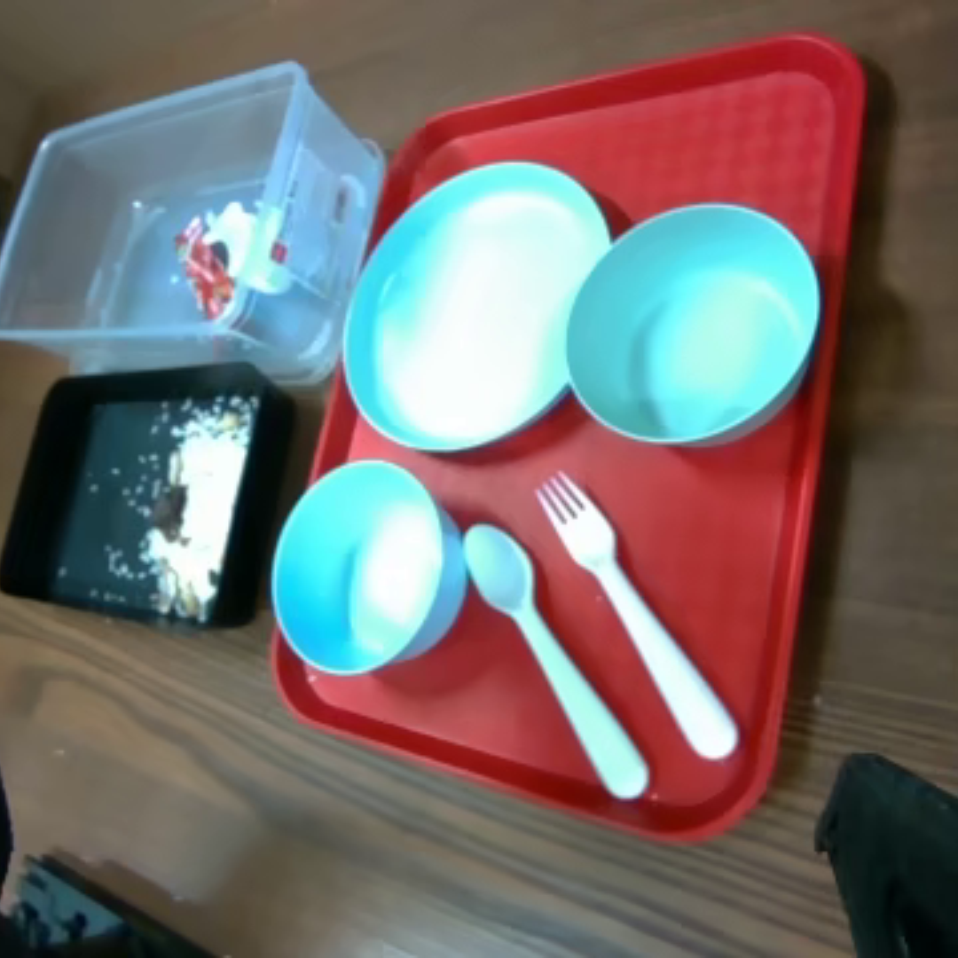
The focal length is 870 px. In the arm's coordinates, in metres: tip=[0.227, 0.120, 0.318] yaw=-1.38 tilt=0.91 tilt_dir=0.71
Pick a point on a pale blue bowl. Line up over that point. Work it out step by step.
Pale blue bowl: pixel (368, 570)
Spot straight below the gripper: (847, 781)
Error right in the image ≈ -0.249 m
Error up in the image ≈ 0.117 m
Image right, in the arm's axes = (cos(yaw), sin(yaw)) = (cos(-1.38), sin(-1.38)) = (0.190, -0.982)
Image up, in the arm's axes = (-sin(yaw), cos(yaw)) = (0.982, 0.190)
Move = error right × image right + error up × image up = -0.249 × (0.190, -0.982) + 0.117 × (0.982, 0.190) = (0.068, 0.267) m
Goal = tip + move = (0.227, 0.120) + (0.068, 0.267) = (0.295, 0.387) m
Length of the move = √(0.068² + 0.267²) = 0.276 m
Lined up before the move (within 0.02 m)? 0.276 ≥ 0.02, so no
